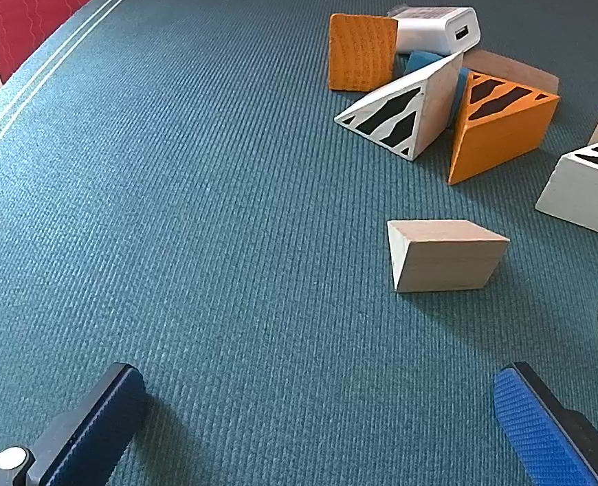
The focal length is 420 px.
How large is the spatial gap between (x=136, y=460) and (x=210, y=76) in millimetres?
184

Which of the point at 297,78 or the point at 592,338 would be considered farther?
the point at 297,78

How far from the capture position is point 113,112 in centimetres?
19.8

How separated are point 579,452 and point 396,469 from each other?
0.158 feet

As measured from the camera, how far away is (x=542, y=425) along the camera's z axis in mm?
77

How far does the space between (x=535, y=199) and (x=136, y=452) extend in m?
0.164

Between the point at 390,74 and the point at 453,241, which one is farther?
the point at 390,74

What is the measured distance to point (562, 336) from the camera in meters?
0.113

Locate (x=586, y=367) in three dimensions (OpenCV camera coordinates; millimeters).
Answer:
(89, 39, 106)

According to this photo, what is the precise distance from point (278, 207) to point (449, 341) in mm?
75

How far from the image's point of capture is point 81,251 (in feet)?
0.475

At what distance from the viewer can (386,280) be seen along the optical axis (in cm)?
13.1

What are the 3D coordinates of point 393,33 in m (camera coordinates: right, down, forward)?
(0.040, -0.091, 0.164)

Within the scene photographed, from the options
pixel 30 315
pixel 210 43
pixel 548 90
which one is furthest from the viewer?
pixel 210 43

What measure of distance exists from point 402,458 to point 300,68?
0.186 meters

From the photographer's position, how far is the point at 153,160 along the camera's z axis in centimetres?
17.2

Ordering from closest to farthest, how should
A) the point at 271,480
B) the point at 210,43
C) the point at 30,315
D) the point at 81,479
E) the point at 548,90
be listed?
the point at 81,479 → the point at 271,480 → the point at 30,315 → the point at 548,90 → the point at 210,43

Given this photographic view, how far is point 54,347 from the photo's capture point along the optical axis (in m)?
0.121

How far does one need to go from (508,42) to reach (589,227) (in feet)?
0.519

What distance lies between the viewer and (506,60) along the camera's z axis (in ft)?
0.616

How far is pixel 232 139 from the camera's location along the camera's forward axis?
0.176m

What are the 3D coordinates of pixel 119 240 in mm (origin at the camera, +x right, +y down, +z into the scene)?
(-66, -1, 147)

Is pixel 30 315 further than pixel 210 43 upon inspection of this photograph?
No
